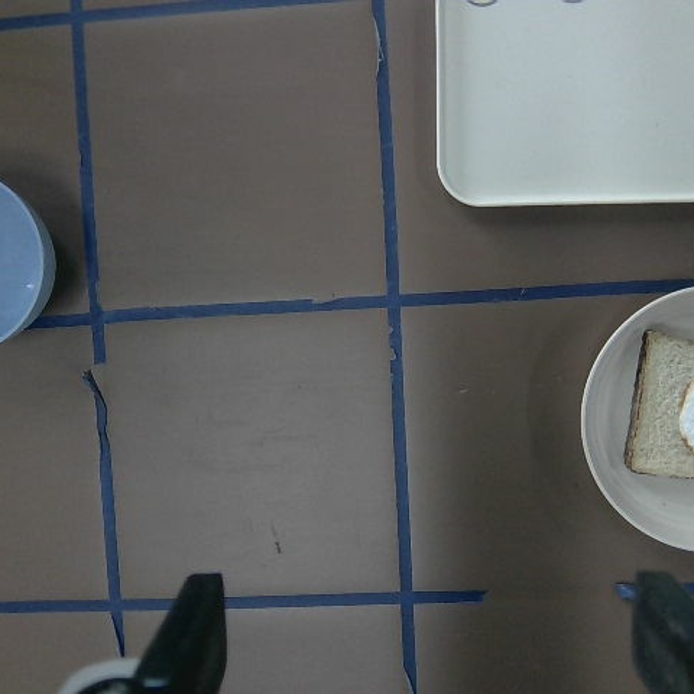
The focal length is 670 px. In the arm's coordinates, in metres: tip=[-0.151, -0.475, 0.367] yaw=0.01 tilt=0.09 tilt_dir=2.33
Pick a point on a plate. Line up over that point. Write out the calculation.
Plate: pixel (690, 513)
Going straight down, the gripper lands at: (415, 402)
Gap right in the picture ≈ 0.210 m
Gap up in the picture ≈ -0.087 m
Picture right, in the arm's axes = (cos(yaw), sin(yaw)) = (cos(0.01), sin(0.01)) = (1.000, 0.010)
Picture up, in the arm's axes = (-sin(yaw), cos(yaw)) = (-0.010, 1.000)
Move = gap right * picture right + gap up * picture up = 0.210 * (1.000, 0.010) + (-0.087) * (-0.010, 1.000) = (0.211, -0.085) m
Goal = tip + move = (-0.151, -0.475) + (0.211, -0.085) = (0.060, -0.560) m
Length of the move = sqrt(0.211^2 + (-0.085)^2) = 0.227 m
Lined up before the move (within 0.02 m)? 0.227 >= 0.02, so no
